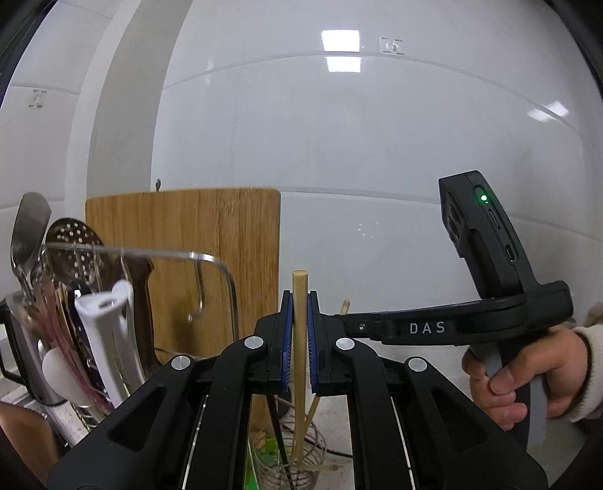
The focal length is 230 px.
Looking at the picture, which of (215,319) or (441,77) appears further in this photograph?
(441,77)

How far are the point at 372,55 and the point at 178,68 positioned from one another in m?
0.495

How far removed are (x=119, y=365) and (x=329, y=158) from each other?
415mm

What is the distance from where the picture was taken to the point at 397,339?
10.9 centimetres

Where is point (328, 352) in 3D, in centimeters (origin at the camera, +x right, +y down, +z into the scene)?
(1.1, 3.9, 7.8)

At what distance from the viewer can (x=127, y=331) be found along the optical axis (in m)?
0.097

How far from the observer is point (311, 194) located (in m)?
0.419

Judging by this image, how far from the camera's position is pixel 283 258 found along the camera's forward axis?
1.486 feet

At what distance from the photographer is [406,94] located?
0.340 metres

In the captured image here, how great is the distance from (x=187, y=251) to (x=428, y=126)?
1.434 feet

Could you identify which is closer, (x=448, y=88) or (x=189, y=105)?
(x=448, y=88)

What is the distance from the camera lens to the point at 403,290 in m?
0.409

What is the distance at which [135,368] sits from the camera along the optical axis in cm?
9.9

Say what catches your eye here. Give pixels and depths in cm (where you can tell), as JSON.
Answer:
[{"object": "dark chopstick", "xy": [281, 445]}, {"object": "white plastic handle", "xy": [109, 331], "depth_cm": 8.2}, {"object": "perforated skimmer", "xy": [75, 237]}, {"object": "light wooden chopstick", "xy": [300, 309], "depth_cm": 11.3}, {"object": "wire holder", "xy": [298, 464]}]

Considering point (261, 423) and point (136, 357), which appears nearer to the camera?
point (136, 357)

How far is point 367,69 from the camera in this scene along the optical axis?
1.134 feet

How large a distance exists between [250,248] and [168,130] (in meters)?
0.486

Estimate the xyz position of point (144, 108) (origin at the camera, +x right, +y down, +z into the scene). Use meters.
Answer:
(-0.389, -0.346, 0.417)
